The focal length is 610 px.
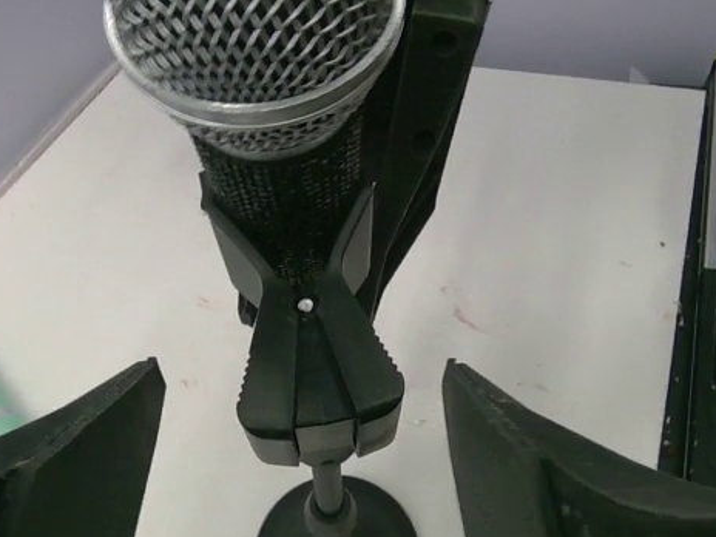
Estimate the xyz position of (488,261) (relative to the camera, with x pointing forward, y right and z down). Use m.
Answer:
(0.539, 0.114, -0.005)

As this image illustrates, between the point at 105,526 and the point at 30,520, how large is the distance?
30 mm

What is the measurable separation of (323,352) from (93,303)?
0.485 m

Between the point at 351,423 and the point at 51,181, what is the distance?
0.672 meters

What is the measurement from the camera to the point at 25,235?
0.636 m

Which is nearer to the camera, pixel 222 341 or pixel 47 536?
pixel 47 536

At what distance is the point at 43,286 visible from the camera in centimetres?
58.5

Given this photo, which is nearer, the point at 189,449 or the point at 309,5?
the point at 309,5

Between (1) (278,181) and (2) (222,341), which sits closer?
(1) (278,181)

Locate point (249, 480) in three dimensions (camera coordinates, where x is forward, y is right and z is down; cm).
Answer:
(43.6, -8.1, 15.7)

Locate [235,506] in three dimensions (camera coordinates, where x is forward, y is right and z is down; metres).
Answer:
(0.424, -0.089, 0.173)

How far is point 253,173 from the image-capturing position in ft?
0.461

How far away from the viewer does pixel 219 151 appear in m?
0.133

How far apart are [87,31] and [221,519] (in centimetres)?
67.5

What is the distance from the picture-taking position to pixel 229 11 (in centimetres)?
10.5

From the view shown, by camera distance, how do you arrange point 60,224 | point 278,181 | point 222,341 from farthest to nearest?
1. point 60,224
2. point 222,341
3. point 278,181

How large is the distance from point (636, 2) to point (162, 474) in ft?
2.135

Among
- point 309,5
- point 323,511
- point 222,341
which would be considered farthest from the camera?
point 222,341

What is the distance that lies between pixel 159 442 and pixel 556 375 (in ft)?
1.025

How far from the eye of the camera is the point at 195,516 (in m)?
0.423

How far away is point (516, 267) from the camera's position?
0.531m

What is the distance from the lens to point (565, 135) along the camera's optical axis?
0.630 meters

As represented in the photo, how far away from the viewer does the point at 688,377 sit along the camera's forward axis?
1.482ft
